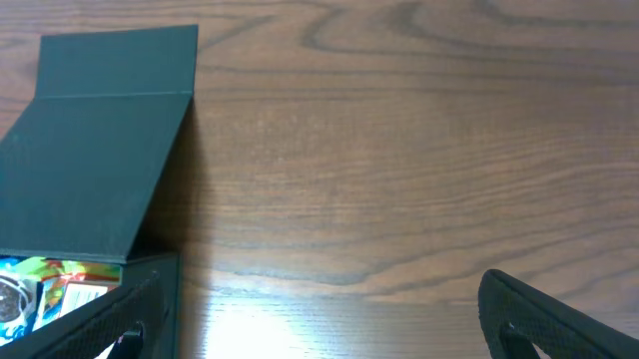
Q1. In the direction the fingers point, how far is the lid ahead of the jaws?
A) 52 cm
B) 24 cm
A1. B

Q2. Looking at this frame, should the TCP go left to align with the lid?
A) No
B) Yes
A2. B

